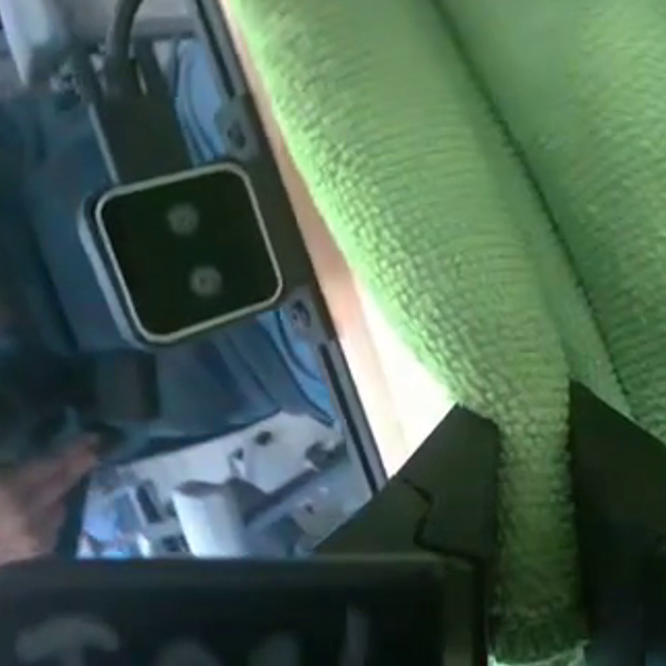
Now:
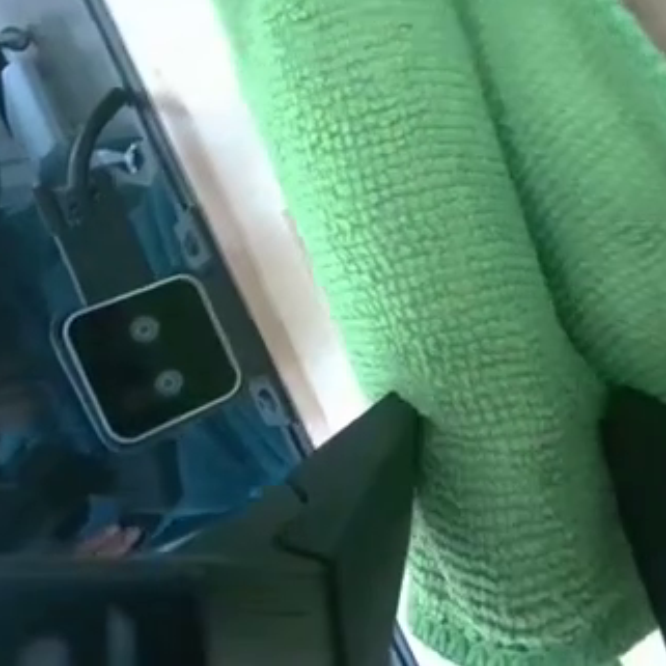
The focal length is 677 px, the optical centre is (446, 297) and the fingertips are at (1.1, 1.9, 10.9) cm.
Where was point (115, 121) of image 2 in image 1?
out of view
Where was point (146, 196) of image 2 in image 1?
[190, 76]
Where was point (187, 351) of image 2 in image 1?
[227, 249]
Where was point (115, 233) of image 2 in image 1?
[154, 112]
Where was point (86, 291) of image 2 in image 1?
[119, 172]
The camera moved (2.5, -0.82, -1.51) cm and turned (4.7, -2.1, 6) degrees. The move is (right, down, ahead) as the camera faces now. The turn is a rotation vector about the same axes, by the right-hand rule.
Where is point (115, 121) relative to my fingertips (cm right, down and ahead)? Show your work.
Match in image 1: out of view, so can't triangulate
Estimated depth ~ 22.4 cm
Right of the camera ~ -11.1 cm
Down from the camera ~ -5.9 cm
Offset = (right, down, depth) - fingertips = (-11.1, -5.9, 22.4) - (1.1, 1.9, 10.9) = (-12.2, -7.8, 11.5) cm
Between the fingers? no
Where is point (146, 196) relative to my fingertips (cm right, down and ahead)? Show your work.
Match in image 1: (190, 76)
Lens distortion: small
Without the rotation = (190, 76) rotated by (-4.7, 2.1, -6) degrees = (205, 164)
Disparity in x = 205 - 146 = 59 px
Pixels from centre = 205 - 446 = -241 px
Depth = (focal length * move right - pixels from centre * move ahead) / disparity = (677 * 2.5 - (-241) * (-1.51)) / 59 = (1692.5 - 363.91) / 59 = 1328.59 / 59 = 22.5 cm
Right of the camera = (x - centre x) * depth / focal length = (146 - 446) * 22.5 / 677 = -10.0 cm
Down from the camera = (y - centre y) * depth / focal length = (196 - 297) * 22.5 / 677 = -3.4 cm
Offset = (right, down, depth) - fingertips = (-10.0, -3.4, 22.5) - (1.1, 1.9, 10.9) = (-11.1, -5.3, 11.6) cm
Between the fingers? no
